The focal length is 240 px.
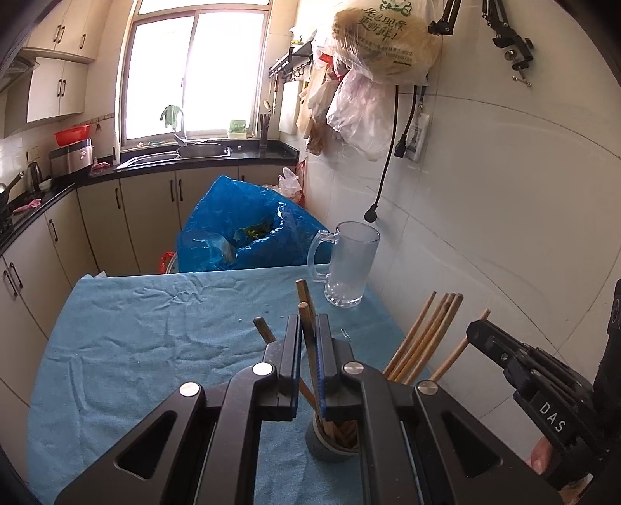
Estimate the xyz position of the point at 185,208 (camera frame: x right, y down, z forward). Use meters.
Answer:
(-0.727, -0.300, 1.252)

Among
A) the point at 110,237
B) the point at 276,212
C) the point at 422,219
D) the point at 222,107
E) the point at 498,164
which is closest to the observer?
the point at 498,164

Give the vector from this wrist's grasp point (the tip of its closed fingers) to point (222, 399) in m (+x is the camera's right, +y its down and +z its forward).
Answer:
(-0.028, 0.011, -0.066)

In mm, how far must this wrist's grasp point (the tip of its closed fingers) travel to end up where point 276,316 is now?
302

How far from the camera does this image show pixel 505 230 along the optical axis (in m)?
0.297

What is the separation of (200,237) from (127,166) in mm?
1033

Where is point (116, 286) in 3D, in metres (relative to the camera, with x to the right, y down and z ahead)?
(-0.419, 0.059, 0.390)

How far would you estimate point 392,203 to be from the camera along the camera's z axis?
590 mm

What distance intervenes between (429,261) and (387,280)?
6.57 inches

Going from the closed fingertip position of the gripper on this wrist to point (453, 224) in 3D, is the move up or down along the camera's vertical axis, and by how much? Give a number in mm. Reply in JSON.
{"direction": "up", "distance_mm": 105}

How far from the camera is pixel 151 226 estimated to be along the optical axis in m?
1.225

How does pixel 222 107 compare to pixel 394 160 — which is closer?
pixel 394 160

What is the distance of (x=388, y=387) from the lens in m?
0.069

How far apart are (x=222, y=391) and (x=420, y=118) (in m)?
0.584

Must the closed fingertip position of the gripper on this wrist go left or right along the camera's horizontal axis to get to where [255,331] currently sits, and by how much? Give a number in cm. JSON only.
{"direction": "left", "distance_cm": 8.9}

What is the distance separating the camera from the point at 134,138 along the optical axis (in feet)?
4.340

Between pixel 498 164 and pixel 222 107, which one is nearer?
pixel 498 164

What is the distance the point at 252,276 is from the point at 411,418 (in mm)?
467

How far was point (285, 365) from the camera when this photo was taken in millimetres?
84

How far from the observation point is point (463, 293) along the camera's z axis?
1.295ft

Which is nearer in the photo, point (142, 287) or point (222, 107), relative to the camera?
point (142, 287)

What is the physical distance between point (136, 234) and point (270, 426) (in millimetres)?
1462

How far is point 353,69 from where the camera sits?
42.1 centimetres

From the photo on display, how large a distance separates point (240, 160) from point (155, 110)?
0.972 meters

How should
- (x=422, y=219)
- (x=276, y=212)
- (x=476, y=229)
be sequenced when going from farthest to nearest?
(x=276, y=212) → (x=422, y=219) → (x=476, y=229)

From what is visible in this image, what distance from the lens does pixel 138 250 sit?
4.166 ft

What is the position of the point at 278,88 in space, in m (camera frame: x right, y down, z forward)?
(-0.208, -1.168, 1.312)
